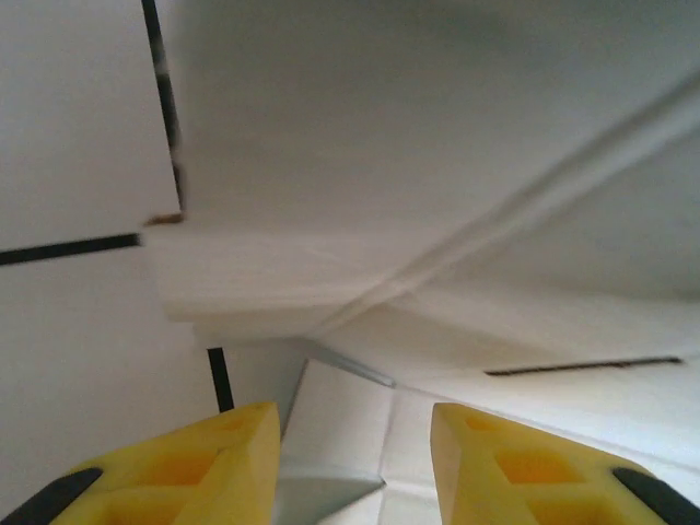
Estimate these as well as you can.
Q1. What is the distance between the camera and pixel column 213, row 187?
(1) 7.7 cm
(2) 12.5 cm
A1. 2

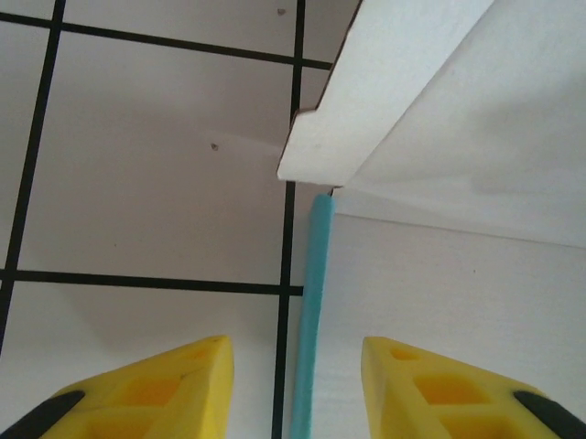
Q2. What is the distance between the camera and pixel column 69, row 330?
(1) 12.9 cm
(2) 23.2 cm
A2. 1

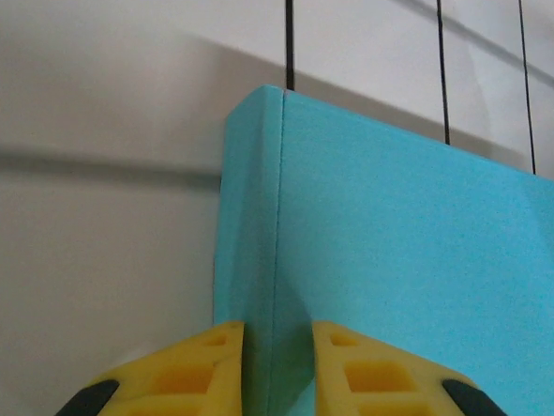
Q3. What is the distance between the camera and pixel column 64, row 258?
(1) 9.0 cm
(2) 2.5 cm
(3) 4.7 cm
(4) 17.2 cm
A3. 1

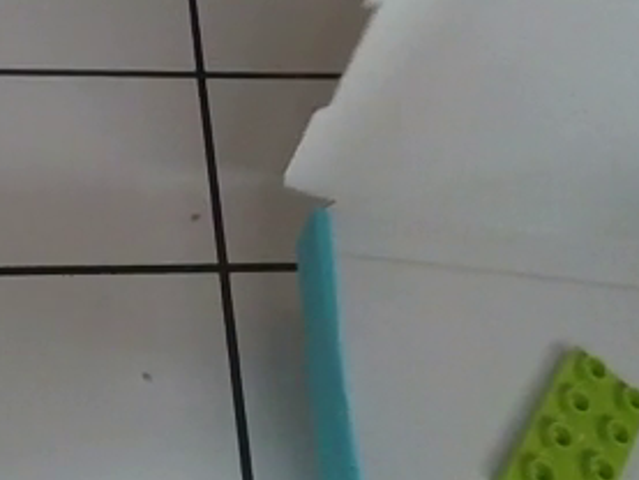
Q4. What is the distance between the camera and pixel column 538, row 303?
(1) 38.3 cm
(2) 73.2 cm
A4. 1

